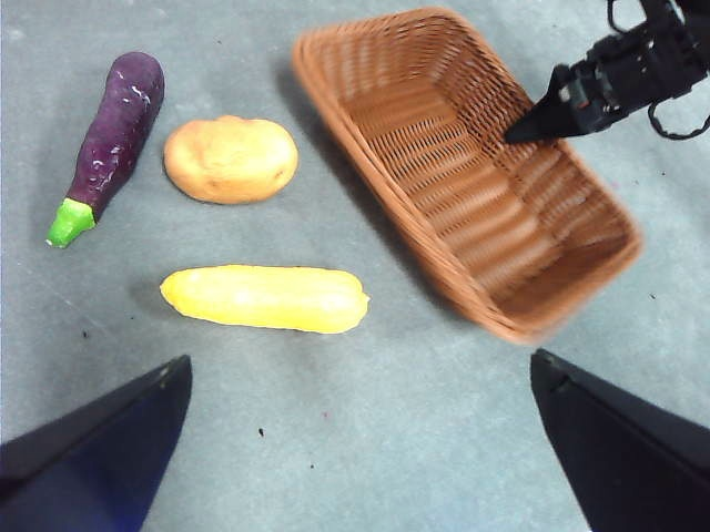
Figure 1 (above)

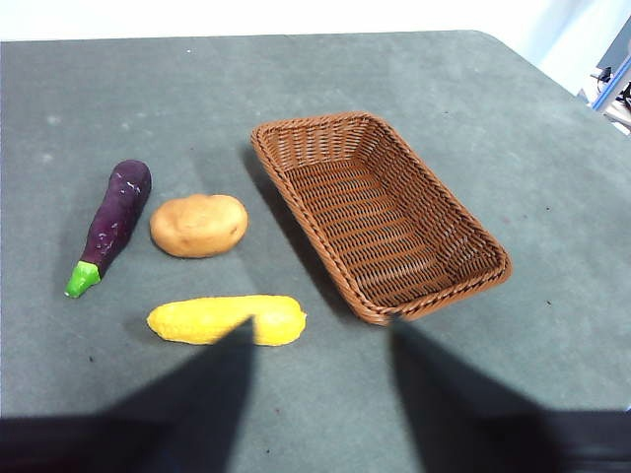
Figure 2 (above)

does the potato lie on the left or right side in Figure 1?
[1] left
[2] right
1
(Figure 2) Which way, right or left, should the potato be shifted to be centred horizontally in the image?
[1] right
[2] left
1
